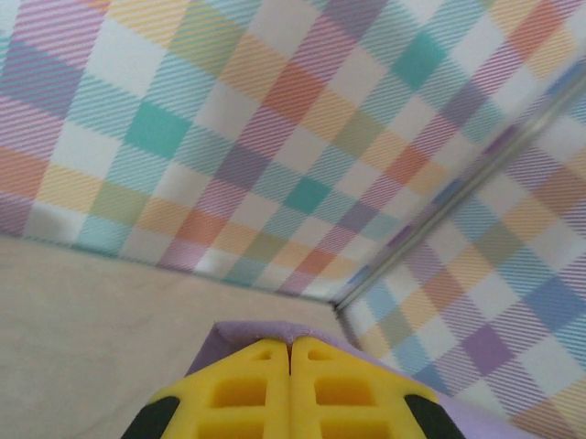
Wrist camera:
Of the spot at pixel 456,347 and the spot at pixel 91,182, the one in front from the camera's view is the spot at pixel 91,182.
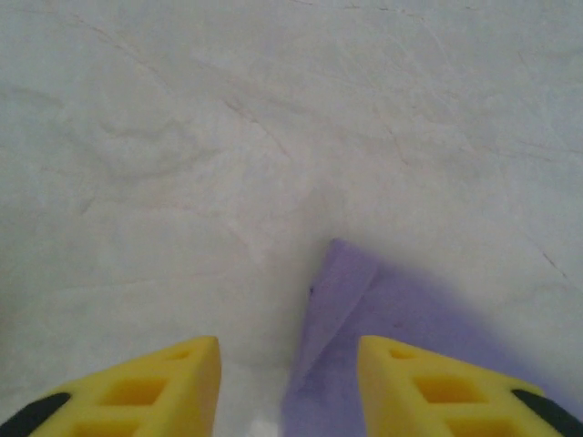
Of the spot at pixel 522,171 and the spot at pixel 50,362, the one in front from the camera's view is the spot at pixel 522,171.
